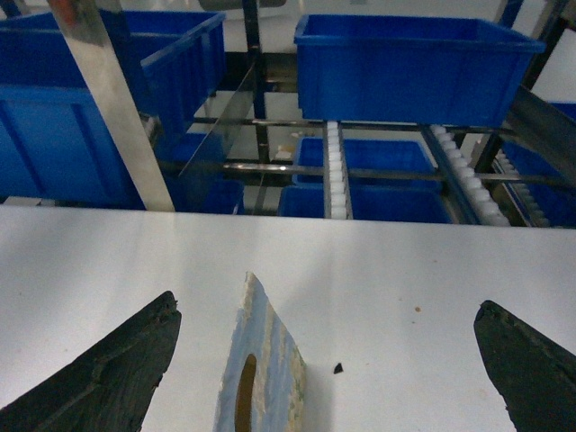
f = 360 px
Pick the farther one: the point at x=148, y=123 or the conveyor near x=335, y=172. The conveyor near x=335, y=172
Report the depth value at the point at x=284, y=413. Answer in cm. 23.1 centimeters
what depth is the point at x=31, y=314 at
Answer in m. 0.352 meters
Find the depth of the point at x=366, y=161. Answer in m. 1.226 meters
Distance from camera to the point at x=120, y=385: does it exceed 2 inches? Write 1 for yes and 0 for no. 1
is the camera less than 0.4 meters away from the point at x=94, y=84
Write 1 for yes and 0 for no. 1
